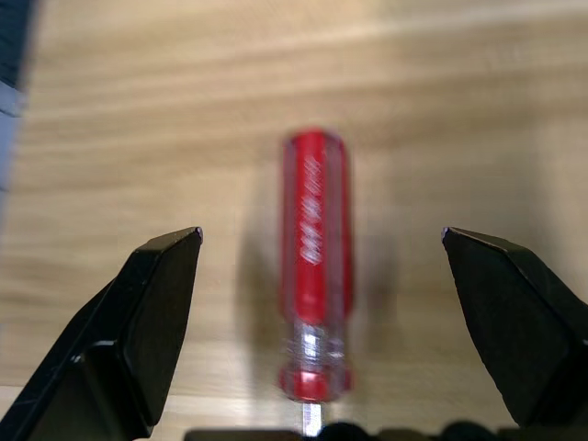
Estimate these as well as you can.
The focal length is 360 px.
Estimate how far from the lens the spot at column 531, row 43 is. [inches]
5.5 in.

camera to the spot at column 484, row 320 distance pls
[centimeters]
8.3 cm.

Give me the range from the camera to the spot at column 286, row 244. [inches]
5.0 in.

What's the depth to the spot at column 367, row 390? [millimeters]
120 mm.

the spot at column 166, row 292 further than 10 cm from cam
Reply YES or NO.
NO.

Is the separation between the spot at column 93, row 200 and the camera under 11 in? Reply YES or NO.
YES.

